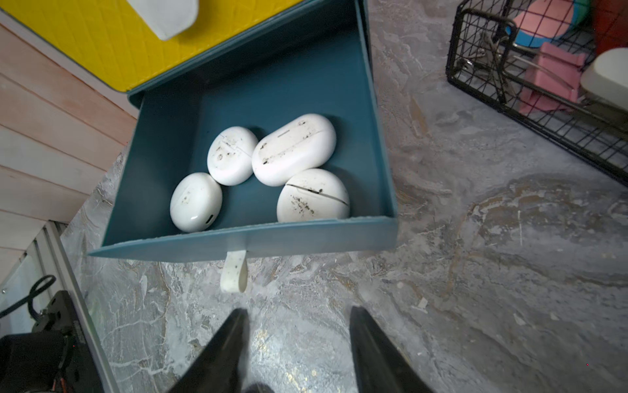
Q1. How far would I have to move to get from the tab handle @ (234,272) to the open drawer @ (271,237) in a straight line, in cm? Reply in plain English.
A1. Straight line: 3.8 cm.

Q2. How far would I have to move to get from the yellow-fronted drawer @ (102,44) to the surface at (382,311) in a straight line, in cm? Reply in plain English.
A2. Straight line: 26.9 cm.

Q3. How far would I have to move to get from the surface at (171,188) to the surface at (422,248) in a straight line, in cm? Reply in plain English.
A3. Straight line: 22.7 cm.

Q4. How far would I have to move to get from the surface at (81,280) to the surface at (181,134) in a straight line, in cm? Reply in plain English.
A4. Straight line: 35.0 cm.

